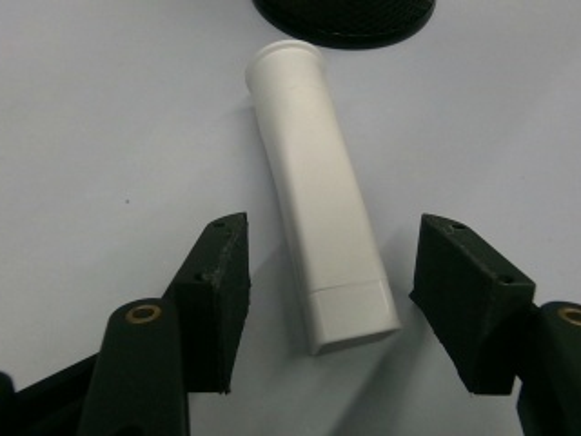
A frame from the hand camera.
Find the depth of pixel [86, 286].
Answer: Approx. 112 millimetres
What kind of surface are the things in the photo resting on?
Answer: They are resting on a plain, pale, smooth surface.
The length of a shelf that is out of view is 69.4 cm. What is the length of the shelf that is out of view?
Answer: The shelf is 69.4 cm long.
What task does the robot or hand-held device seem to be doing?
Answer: It seems to be getting ready to pick up the white object lying between its jaws.
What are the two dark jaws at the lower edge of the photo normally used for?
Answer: Gripping and holding objects
